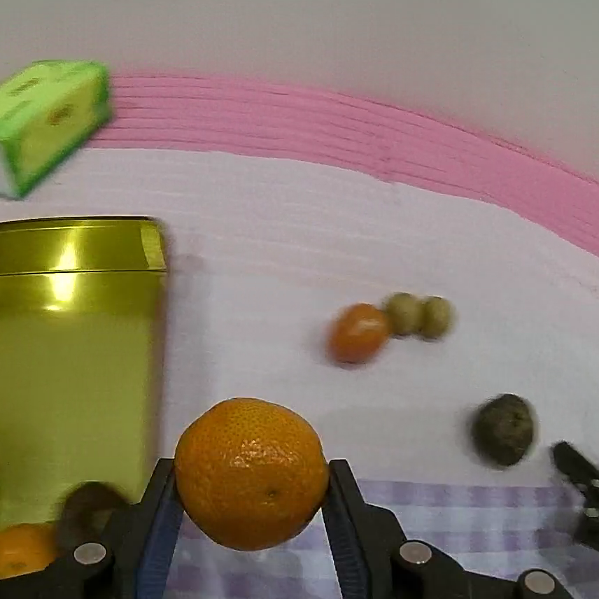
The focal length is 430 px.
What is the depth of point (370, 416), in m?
0.232
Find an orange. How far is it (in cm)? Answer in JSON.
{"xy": [251, 474], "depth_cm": 9.9}
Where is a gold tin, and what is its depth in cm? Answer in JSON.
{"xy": [3, 249], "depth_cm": 22.8}
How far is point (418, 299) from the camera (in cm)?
27.4
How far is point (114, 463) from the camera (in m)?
0.205
